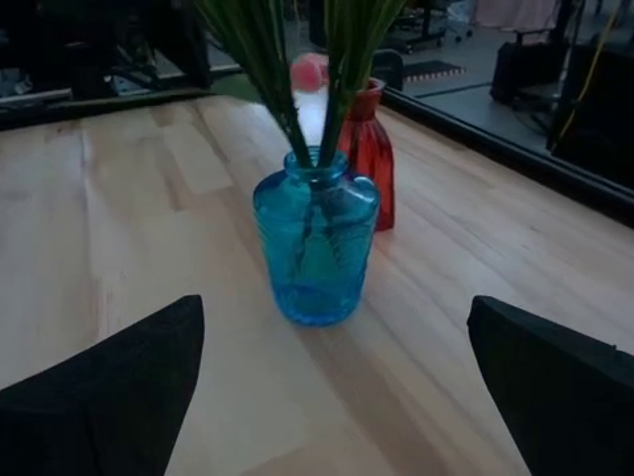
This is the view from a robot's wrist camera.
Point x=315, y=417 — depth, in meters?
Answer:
Around 0.209 m
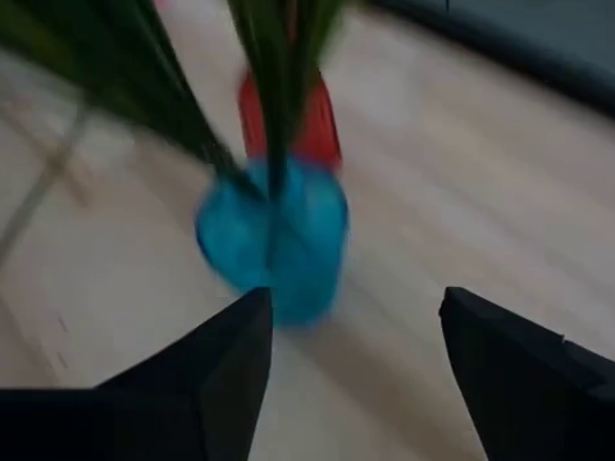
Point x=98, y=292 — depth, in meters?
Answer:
Around 0.267 m
